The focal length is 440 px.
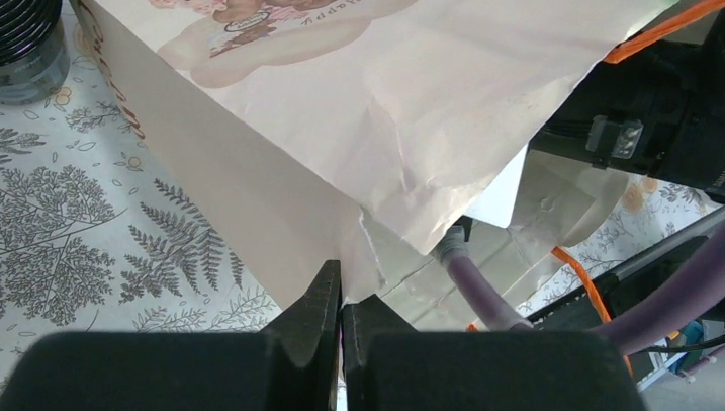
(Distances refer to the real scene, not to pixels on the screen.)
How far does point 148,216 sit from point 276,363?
1.014 ft

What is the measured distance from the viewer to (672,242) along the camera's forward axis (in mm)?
545

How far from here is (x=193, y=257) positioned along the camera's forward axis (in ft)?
1.04

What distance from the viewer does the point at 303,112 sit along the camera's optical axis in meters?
0.13

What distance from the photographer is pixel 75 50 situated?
0.992 ft

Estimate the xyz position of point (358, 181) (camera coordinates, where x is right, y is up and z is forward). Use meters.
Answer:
(-0.001, 0.006, 0.111)

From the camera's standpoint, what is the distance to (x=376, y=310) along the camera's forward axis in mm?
97

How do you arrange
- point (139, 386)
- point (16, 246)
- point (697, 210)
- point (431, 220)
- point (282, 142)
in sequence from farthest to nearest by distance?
point (697, 210) → point (16, 246) → point (282, 142) → point (431, 220) → point (139, 386)

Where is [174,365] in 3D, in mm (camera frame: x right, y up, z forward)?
(-14, -12, 32)

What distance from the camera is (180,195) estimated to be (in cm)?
32.0

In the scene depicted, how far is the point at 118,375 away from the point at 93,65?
34.5 centimetres

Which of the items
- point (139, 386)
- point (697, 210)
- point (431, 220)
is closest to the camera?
point (139, 386)

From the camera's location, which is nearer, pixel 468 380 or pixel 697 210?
pixel 468 380

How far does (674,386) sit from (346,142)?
22.94 inches

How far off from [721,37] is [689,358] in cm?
51.8

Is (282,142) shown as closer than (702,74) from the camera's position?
Yes

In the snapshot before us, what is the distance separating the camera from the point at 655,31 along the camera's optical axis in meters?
0.13

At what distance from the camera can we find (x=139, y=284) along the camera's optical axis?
0.986ft

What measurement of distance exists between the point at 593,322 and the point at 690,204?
0.24m

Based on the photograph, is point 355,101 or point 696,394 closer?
point 355,101

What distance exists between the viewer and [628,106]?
174mm

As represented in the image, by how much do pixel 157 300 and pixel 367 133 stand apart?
0.830ft

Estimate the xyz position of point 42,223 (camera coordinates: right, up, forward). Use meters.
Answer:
(-0.214, -0.012, 0.282)
